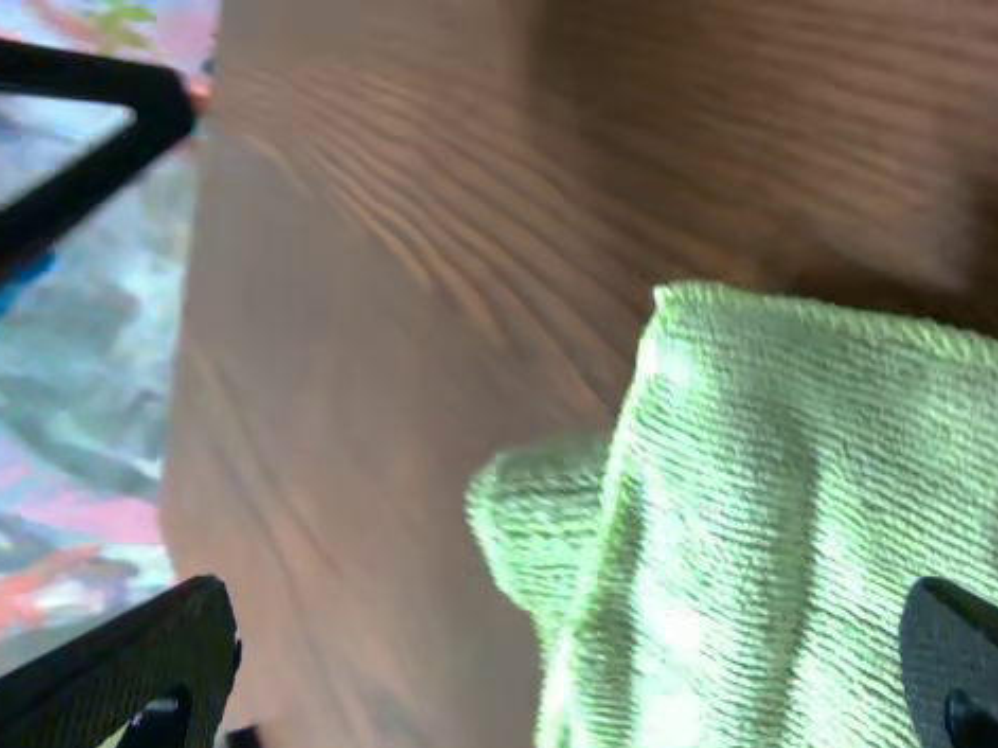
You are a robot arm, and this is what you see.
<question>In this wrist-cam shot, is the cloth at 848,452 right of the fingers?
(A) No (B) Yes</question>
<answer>B</answer>
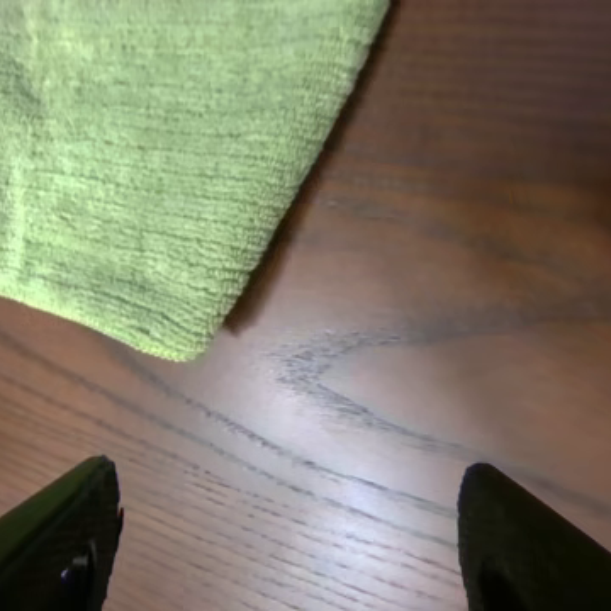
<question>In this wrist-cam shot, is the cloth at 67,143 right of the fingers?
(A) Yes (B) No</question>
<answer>B</answer>
